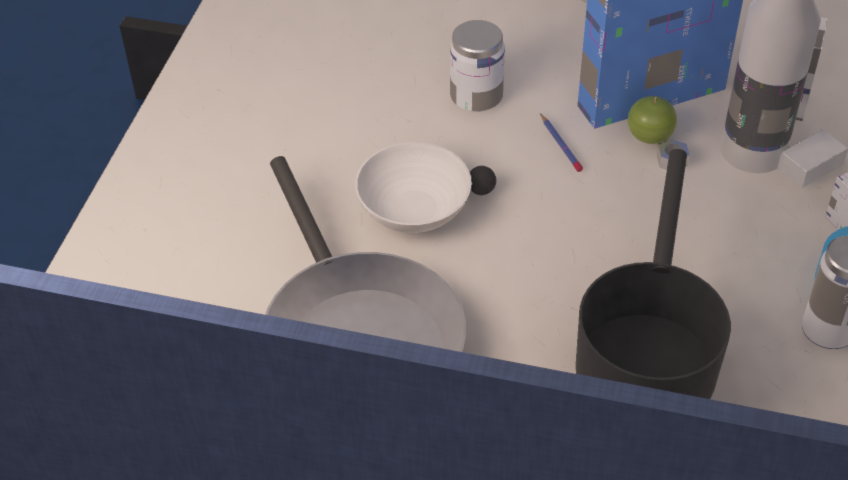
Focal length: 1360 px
distance camera to the jar located at (477, 65): 183 cm
the bowl located at (413, 186) distance to camera: 180 cm
range to the spot at (492, 181): 177 cm
camera depth of the pot located at (655, 315): 164 cm
lens-to-spot at (378, 252) distance: 166 cm
distance the bowl located at (413, 186) to the spot at (304, 302): 24 cm
